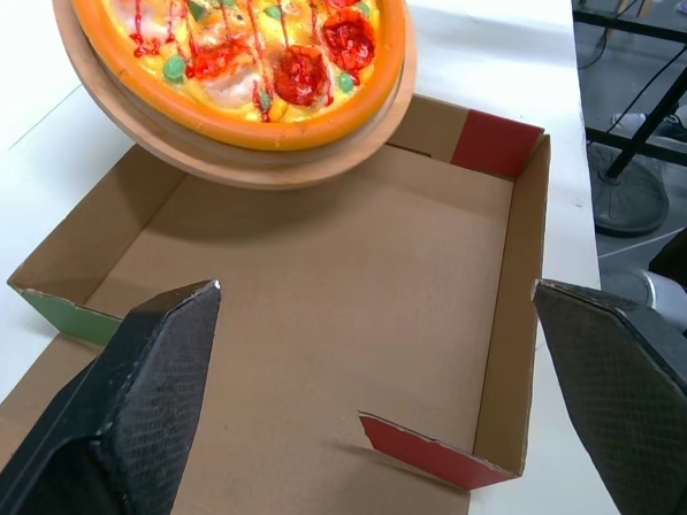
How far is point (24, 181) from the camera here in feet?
0.98

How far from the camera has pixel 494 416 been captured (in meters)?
0.21

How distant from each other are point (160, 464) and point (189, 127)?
183 mm

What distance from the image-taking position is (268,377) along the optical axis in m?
0.23

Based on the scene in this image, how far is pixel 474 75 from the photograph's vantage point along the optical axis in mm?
410

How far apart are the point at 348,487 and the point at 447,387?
7.2cm

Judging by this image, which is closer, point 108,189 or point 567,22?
point 108,189

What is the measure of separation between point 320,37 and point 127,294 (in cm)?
17.9

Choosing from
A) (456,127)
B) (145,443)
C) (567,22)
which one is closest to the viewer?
(145,443)

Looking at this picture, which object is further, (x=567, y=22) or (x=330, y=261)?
(x=567, y=22)

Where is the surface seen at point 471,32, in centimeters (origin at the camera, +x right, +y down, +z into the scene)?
(12.9, -22.8, 45.8)

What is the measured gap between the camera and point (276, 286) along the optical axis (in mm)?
266

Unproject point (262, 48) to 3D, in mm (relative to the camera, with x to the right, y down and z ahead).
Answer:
(-43, -110, 238)

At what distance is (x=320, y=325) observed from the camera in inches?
10.04

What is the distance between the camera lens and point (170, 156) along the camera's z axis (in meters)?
0.22

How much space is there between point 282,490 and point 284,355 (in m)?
0.07

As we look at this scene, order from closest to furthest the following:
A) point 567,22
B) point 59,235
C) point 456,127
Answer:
point 59,235 → point 456,127 → point 567,22

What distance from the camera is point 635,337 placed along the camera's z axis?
68 mm

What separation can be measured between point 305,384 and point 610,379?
0.585 ft

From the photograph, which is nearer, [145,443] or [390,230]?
[145,443]

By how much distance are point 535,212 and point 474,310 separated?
0.218ft

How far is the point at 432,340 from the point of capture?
257 millimetres

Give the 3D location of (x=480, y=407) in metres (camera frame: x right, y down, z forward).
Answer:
(0.069, 0.076, 0.233)
